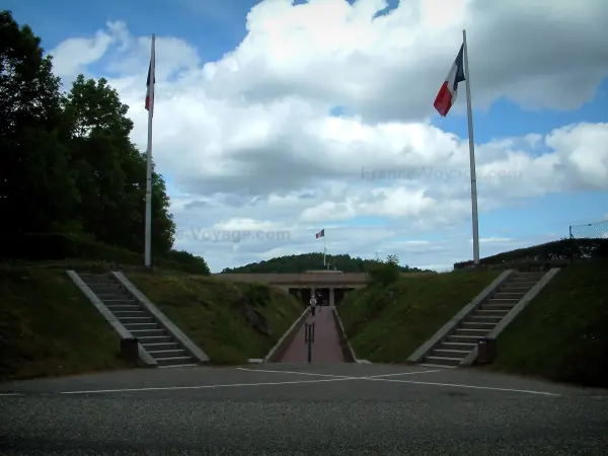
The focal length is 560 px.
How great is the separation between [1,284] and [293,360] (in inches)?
396

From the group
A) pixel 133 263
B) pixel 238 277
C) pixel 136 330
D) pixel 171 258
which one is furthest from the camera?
pixel 238 277

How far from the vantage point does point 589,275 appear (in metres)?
18.0

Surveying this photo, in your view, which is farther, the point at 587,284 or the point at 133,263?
the point at 133,263

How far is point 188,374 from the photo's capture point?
44.6 feet

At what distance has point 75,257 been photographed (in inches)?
972

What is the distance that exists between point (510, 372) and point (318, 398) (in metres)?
6.09

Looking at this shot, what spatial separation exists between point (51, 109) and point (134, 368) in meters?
21.4

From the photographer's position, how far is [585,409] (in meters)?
8.79

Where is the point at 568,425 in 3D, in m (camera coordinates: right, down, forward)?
(3.59, 2.67, 7.62)

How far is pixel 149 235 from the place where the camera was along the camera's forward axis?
80.2ft

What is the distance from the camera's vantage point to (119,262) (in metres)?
26.3

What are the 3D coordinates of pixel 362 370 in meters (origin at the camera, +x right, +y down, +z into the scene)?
(1.52, 3.71, 14.66)

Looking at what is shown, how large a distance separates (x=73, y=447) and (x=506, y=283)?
16.9m

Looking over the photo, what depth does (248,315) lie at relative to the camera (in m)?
22.2

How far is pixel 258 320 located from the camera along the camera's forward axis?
23.0 m

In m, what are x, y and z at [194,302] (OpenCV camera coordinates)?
(-3.97, 2.69, 20.36)

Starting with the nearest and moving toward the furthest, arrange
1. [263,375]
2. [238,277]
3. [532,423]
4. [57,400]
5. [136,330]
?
[532,423] → [57,400] → [263,375] → [136,330] → [238,277]

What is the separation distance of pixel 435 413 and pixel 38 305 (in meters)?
12.3

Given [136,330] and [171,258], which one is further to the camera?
[171,258]

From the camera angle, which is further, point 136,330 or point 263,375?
point 136,330

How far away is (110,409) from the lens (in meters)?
8.61

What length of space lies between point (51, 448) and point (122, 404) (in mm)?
2802
